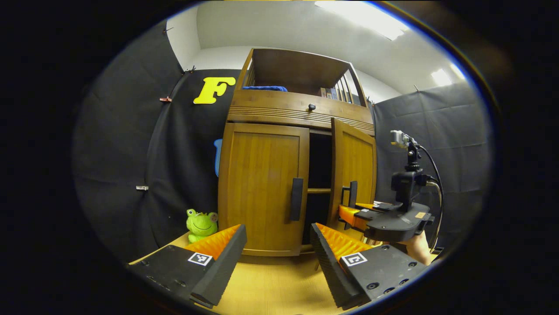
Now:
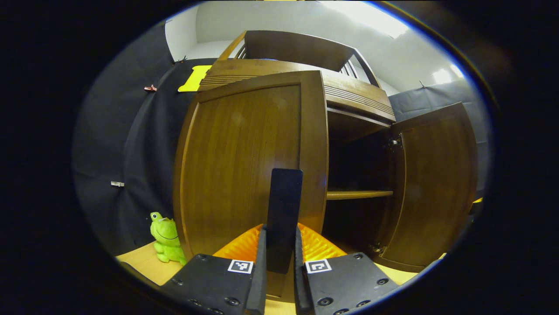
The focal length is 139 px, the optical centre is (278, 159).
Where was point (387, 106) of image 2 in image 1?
[369, 124]
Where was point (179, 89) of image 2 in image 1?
[194, 101]
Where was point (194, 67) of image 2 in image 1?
[205, 79]
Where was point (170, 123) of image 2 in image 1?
[191, 132]
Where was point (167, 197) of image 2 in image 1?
[191, 196]
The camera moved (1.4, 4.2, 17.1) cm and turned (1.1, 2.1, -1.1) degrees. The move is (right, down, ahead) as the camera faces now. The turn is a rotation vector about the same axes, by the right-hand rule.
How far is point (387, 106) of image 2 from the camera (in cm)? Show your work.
In image 1: (369, 124)
Lens distortion: too large to triangulate
Estimated depth ≈ 31.0 cm
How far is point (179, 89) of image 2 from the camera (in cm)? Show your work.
In image 1: (194, 101)
Lens distortion: too large to triangulate
Estimated depth ≈ 66.0 cm
